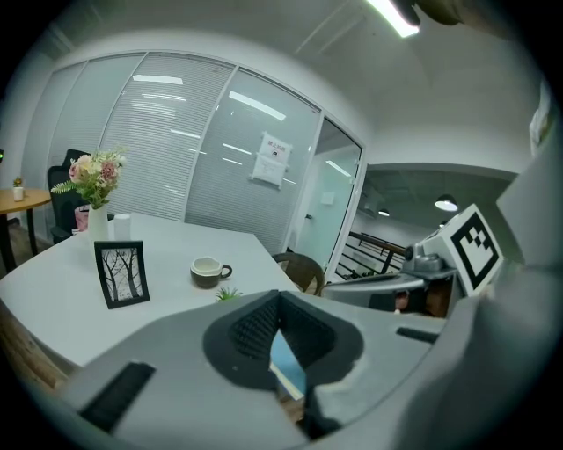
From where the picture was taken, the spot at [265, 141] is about 46 inches away.
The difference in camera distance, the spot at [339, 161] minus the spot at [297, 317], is 81 inches.
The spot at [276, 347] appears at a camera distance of 9 inches.
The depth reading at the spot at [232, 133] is 40 inches.
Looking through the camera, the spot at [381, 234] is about 132 inches away.
